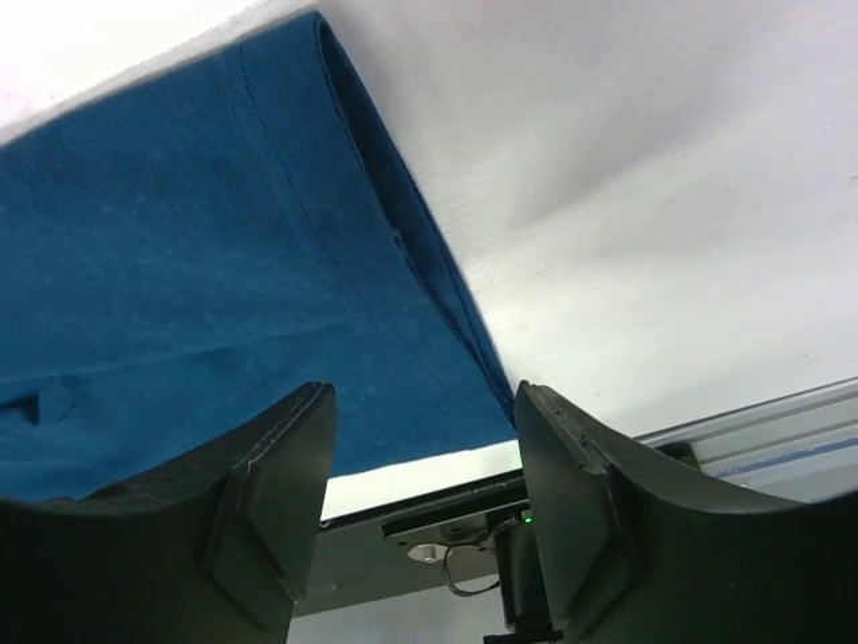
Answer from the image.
Given the gripper's current pointing direction, how far ahead of the fingertips is the navy cloth at x=221, y=242? Reply in plain English.
Roughly 41 millimetres ahead of the tips.
Determine the left-right offset of the navy cloth at x=221, y=242 from the fingertips. Reply in plain English.
For the navy cloth at x=221, y=242: 60 millimetres left.
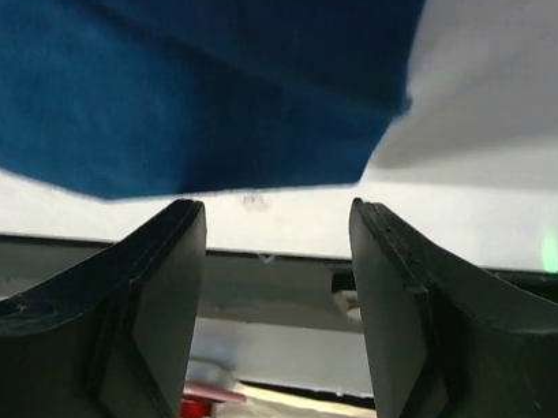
Determine the left-right offset of the navy cloth at x=109, y=2 from the fingertips. Reply in plain English.
For the navy cloth at x=109, y=2: 26 millimetres left.
